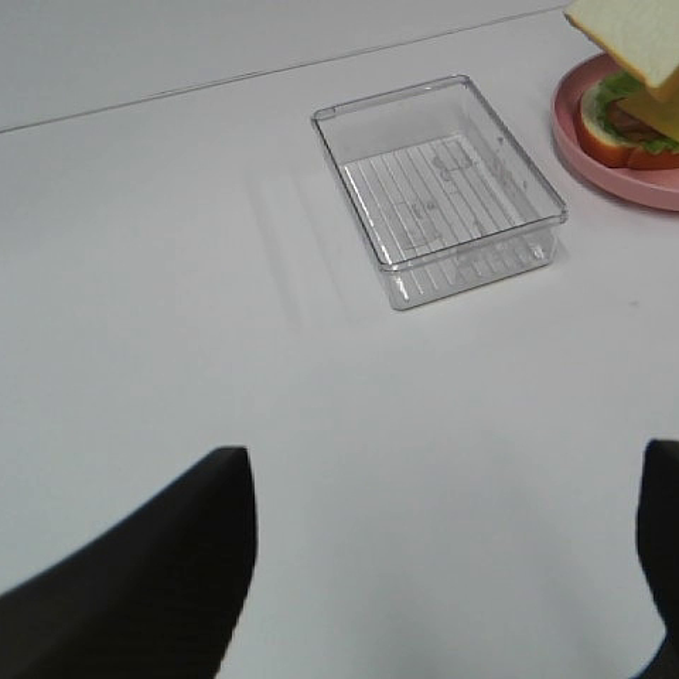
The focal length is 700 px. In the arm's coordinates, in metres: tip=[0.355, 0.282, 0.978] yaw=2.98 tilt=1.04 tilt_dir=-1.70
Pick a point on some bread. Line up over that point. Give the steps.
Bread: pixel (659, 41)
Where the gripper would land: below the image
Gap right in the image ≈ 0.140 m
Gap up in the image ≈ 0.388 m
Image right, in the arm's axes = (cos(yaw), sin(yaw)) = (cos(2.98), sin(2.98)) = (-0.987, 0.161)
Image up, in the arm's axes = (-sin(yaw), cos(yaw)) = (-0.161, -0.987)
Move = gap right · image right + gap up · image up = 0.140 · (-0.987, 0.161) + 0.388 · (-0.161, -0.987) = (-0.201, -0.360) m
Goal = tip + move = (0.355, 0.282) + (-0.201, -0.360) = (0.154, -0.078) m
Distance to move = √((-0.201)² + (-0.360)²) = 0.412 m
Already lined up (within 0.02 m)? 0.412 ≥ 0.02, so no
